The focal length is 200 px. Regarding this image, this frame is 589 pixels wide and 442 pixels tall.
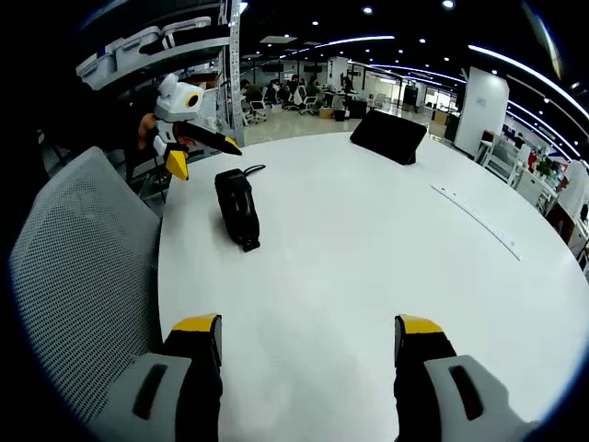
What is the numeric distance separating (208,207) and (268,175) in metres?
0.153

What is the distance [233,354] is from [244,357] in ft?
0.039

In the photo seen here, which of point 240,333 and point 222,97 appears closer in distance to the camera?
point 240,333

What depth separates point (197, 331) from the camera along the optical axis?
7.7 centimetres

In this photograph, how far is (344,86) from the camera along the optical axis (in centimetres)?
416.8

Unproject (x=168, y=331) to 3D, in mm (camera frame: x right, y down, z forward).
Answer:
(-151, 119, 159)

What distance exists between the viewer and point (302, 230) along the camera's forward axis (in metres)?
0.285

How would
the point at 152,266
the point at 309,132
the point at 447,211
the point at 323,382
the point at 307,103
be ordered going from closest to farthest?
the point at 323,382 < the point at 152,266 < the point at 447,211 < the point at 309,132 < the point at 307,103

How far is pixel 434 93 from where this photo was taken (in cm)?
398.0

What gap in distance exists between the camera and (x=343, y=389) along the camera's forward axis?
127 millimetres

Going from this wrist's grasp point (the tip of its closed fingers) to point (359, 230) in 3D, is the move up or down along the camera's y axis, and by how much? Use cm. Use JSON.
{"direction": "up", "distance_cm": 5.5}

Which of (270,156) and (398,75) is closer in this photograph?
(270,156)

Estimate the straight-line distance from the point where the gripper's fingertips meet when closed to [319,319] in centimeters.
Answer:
7.0

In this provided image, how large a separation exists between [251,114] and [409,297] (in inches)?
180.72

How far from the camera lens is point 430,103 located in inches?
169.16

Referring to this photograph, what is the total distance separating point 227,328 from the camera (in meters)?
0.173

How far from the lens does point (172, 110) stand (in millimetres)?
221

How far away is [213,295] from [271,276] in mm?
74

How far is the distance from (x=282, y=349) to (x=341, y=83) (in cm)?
617.8

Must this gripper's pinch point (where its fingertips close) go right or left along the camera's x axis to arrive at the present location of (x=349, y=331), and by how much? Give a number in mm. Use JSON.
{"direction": "right", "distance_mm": 43}

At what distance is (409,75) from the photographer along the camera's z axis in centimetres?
419.0

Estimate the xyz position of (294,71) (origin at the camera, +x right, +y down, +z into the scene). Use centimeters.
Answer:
(-25.3, -456.3, 442.5)

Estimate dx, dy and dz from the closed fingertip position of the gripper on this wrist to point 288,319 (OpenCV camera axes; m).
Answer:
(-0.019, 0.035, 0.059)

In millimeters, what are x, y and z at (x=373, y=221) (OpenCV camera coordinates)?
(114, -8, 300)

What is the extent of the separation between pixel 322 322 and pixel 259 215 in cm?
19.7

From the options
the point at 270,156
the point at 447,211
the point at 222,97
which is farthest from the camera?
the point at 222,97

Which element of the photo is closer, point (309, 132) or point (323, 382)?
point (323, 382)
